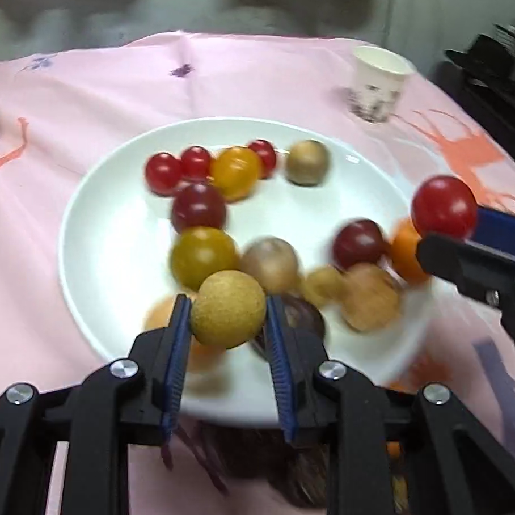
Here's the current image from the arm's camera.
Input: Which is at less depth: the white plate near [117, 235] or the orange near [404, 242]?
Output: The orange
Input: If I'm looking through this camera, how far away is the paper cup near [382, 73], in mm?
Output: 323 millimeters
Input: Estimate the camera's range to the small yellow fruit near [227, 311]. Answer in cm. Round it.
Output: 11 centimeters
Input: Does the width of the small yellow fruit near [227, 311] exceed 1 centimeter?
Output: Yes
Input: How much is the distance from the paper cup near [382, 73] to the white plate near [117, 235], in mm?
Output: 305 millimeters
